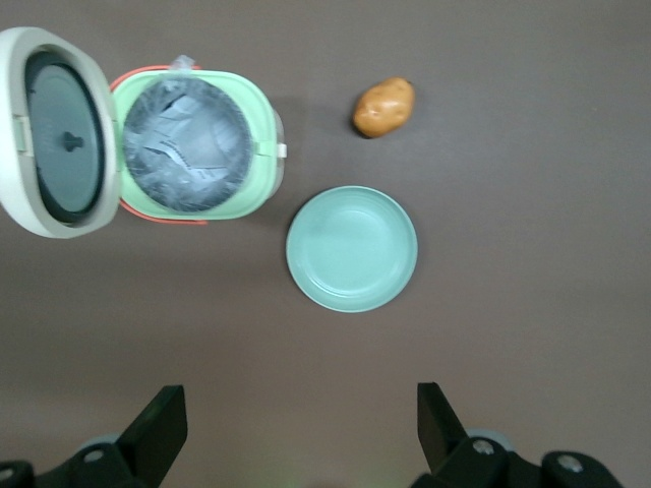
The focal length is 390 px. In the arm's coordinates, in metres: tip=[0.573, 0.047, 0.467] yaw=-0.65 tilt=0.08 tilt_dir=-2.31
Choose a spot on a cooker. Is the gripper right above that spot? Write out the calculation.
Cooker: at (194, 143)
Spot straight below the gripper: (326, 219)
Error right in the picture ≈ -0.139 m
Error up in the picture ≈ 0.108 m
Picture right, in the arm's axes = (cos(yaw), sin(yaw)) = (cos(-0.65), sin(-0.65)) = (0.796, -0.605)
Picture up, in the arm's axes = (-sin(yaw), cos(yaw)) = (0.605, 0.796)
Move = error right × picture right + error up × picture up = -0.139 × (0.796, -0.605) + 0.108 × (0.605, 0.796) = (-0.045, 0.170) m
New position = tip + move = (0.573, 0.047) + (-0.045, 0.170) = (0.528, 0.217) m
Distance to move = √((-0.045)² + 0.170²) = 0.176 m
Lined up (within 0.02 m)? 0.176 ≥ 0.02, so no
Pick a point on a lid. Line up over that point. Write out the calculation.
Lid: at (51, 130)
Spot straight below the gripper: (326, 219)
Error right in the picture ≈ -0.235 m
Error up in the picture ≈ 0.117 m
Picture right, in the arm's axes = (cos(yaw), sin(yaw)) = (cos(-0.65), sin(-0.65)) = (0.796, -0.605)
Picture up, in the arm's axes = (-sin(yaw), cos(yaw)) = (0.605, 0.796)
Move = error right × picture right + error up × picture up = -0.235 × (0.796, -0.605) + 0.117 × (0.605, 0.796) = (-0.116, 0.235) m
New position = tip + move = (0.573, 0.047) + (-0.116, 0.235) = (0.457, 0.282) m
Distance to move = √((-0.116)² + 0.235²) = 0.262 m
Lined up already (within 0.02 m)? 0.262 ≥ 0.02, so no
